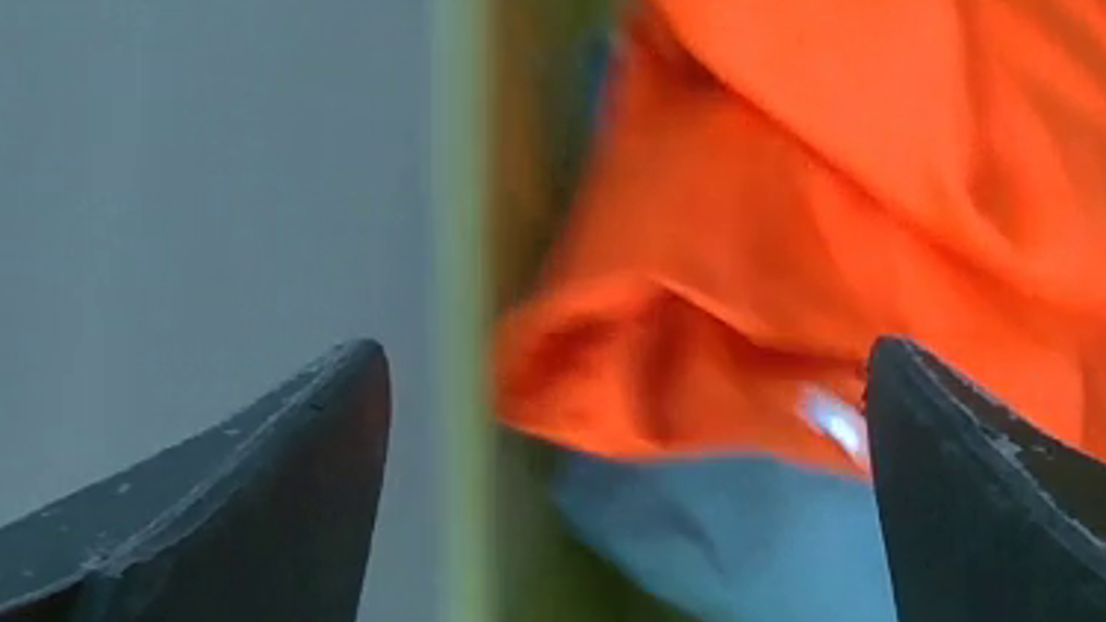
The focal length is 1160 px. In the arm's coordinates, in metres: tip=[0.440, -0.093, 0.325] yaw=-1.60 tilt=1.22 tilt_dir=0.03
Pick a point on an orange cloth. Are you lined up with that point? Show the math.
Orange cloth: at (986, 148)
Going straight down, the gripper lands at: (737, 506)
Offset right in the image ≈ 0.083 m
Offset up in the image ≈ 0.107 m
Image right, in the arm's axes = (cos(yaw), sin(yaw)) = (cos(-1.60), sin(-1.60)) = (-0.029, -1.000)
Image up, in the arm's axes = (-sin(yaw), cos(yaw)) = (1.000, -0.029)
Move = offset right × image right + offset up × image up = 0.083 × (-0.029, -1.000) + 0.107 × (1.000, -0.029) = (0.105, -0.086) m
Goal = tip + move = (0.440, -0.093) + (0.105, -0.086) = (0.545, -0.179) m
Distance to move = √(0.105² + (-0.086)²) = 0.136 m
Lined up (within 0.02 m)? 0.136 ≥ 0.02, so no
